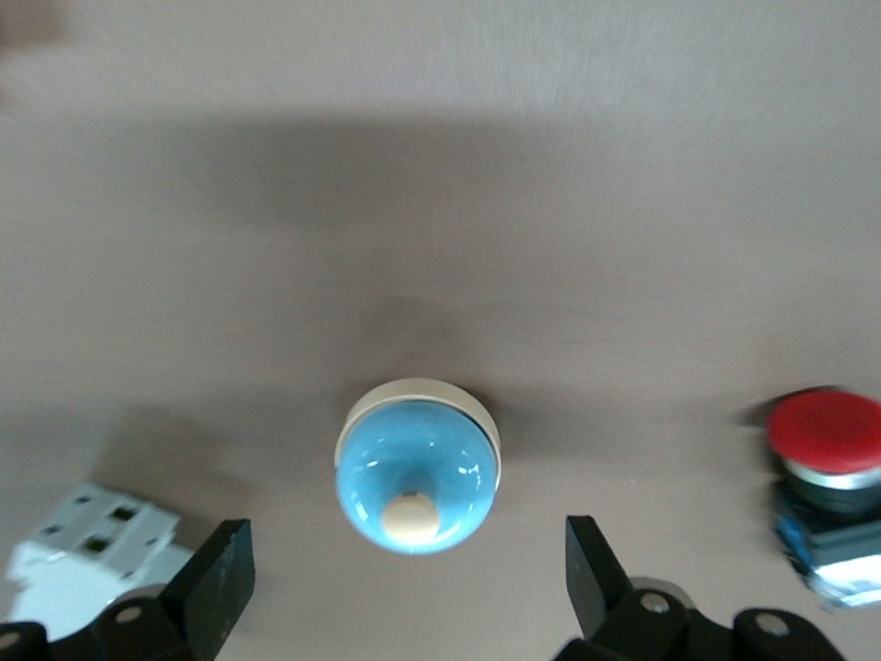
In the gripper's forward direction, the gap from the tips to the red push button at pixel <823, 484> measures 0.4 inches.
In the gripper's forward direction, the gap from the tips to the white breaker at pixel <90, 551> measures 1.5 inches.
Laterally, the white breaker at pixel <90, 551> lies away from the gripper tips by 4.9 inches left.
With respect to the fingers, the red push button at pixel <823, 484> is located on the right.
